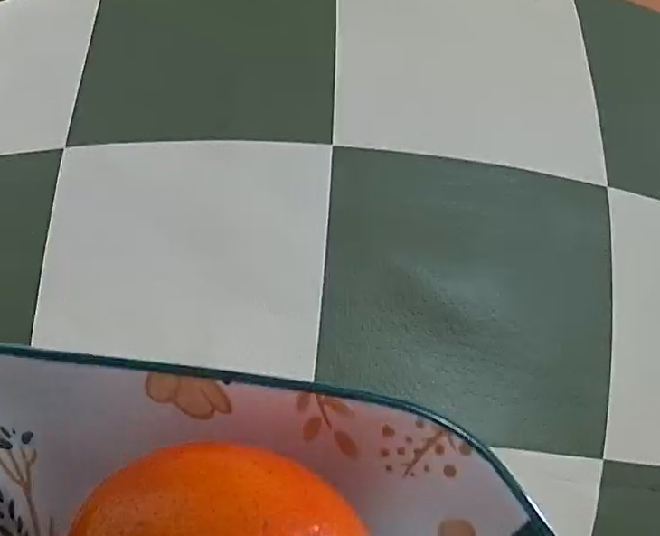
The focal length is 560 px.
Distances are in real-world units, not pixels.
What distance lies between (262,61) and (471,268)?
0.08 meters

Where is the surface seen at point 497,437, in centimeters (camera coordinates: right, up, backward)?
(4.3, -4.0, -13.1)

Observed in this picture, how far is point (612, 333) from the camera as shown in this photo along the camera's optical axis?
137 millimetres

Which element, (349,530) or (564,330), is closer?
(349,530)

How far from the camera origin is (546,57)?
158mm

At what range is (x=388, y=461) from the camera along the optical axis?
10.9cm

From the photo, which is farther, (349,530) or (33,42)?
(33,42)

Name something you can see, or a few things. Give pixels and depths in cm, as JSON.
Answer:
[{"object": "green-and-cream checkered bench", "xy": [198, 229], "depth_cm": 14.6}]

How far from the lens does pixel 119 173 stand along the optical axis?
15.1cm

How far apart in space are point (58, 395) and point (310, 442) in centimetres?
5.8

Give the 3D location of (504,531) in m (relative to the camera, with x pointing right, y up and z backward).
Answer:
(0.038, -0.051, -0.102)

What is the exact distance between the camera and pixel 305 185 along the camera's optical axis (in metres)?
0.15

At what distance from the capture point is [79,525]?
0.260 feet

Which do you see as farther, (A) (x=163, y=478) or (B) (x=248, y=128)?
(B) (x=248, y=128)

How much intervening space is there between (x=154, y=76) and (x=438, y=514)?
0.470 ft

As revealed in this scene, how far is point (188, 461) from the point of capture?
8.5 centimetres

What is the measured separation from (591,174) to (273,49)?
98 millimetres

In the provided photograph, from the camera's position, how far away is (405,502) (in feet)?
0.36
